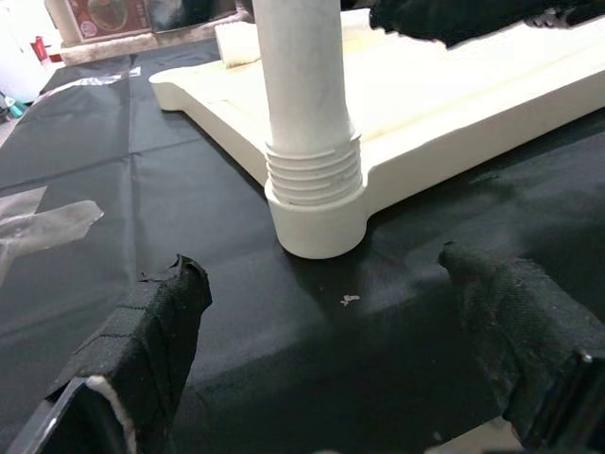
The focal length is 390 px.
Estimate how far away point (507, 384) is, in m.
0.076
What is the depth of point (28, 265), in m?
0.233
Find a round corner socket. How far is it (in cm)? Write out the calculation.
Pixel: (326, 231)
Endpoints: (273, 219), (365, 222)
Apparent span = sqrt((365 - 273)^2 + (222 - 219)^2) = 92 px
Physical span: about 4.8 cm
Depth = focal length * physical span / apparent span = 390 * 4.8 / 92 = 20.3 cm
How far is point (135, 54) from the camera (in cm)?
80.1
